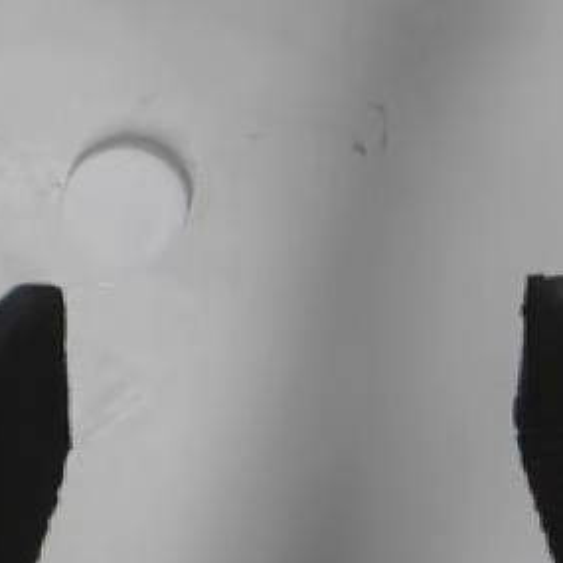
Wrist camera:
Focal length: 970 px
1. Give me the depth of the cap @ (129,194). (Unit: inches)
12
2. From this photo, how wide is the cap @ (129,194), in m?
0.04
